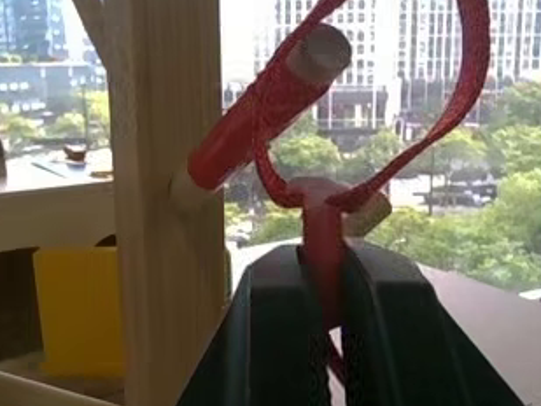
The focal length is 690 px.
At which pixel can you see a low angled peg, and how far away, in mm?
(295, 72), 104 mm

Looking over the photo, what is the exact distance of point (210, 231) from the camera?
0.156 m

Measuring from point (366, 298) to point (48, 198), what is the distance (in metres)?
0.321

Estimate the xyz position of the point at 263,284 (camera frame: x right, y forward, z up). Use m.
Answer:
(-0.001, 0.081, -0.010)

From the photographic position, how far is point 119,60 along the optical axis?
15.1 cm

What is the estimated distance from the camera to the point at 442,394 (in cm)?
6.6

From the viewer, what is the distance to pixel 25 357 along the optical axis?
39.5 centimetres

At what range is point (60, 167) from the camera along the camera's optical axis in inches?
16.51

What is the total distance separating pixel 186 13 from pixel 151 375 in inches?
3.21

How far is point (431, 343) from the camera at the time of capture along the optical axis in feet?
0.235

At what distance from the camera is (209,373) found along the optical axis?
72 mm

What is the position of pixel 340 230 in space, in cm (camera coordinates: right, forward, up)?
(1.0, 10.5, -0.4)

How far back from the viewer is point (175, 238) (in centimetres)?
15.3

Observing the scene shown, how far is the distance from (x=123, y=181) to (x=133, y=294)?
0.086ft
